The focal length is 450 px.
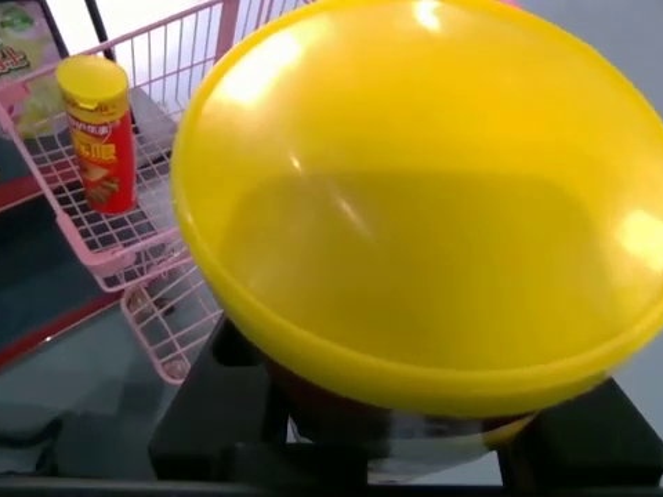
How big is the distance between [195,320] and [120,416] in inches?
10.76

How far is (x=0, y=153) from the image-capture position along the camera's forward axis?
2.500ft

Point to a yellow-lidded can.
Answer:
(428, 207)

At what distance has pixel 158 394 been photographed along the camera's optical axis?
3.646 feet

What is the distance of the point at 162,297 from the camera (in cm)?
115.6

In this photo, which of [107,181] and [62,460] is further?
[62,460]

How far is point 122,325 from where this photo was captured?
3.775 ft

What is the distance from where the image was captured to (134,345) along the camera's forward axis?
3.735 ft

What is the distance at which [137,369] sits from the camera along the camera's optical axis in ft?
3.68

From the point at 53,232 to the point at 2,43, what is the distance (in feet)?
1.73

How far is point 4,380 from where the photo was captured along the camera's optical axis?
1057 mm

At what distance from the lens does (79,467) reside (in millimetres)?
1024

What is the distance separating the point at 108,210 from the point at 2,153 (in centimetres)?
29.8

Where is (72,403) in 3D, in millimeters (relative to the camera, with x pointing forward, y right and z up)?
(1070, -607, -365)

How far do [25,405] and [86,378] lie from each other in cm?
13.1

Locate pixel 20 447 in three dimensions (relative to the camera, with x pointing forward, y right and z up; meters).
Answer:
(1.013, -0.690, -0.442)
